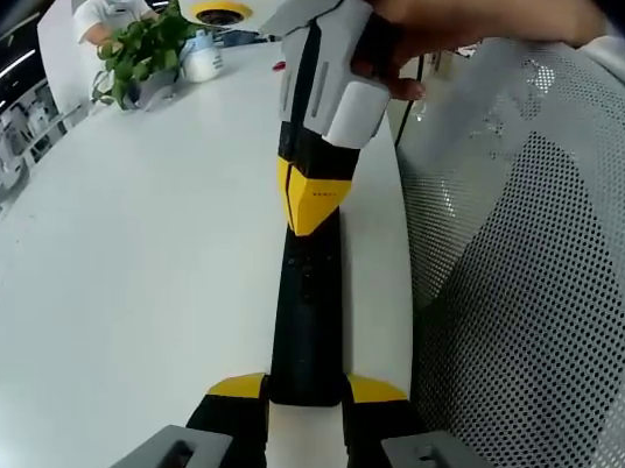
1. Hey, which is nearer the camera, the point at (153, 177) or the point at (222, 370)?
the point at (222, 370)
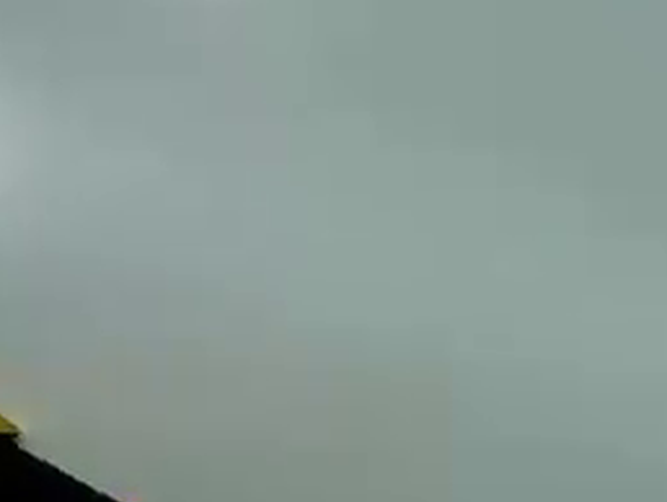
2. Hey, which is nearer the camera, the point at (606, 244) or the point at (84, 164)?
the point at (606, 244)
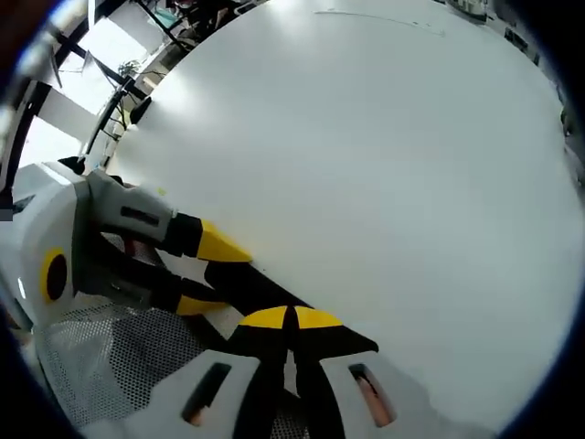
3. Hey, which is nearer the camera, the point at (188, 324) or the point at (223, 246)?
the point at (223, 246)
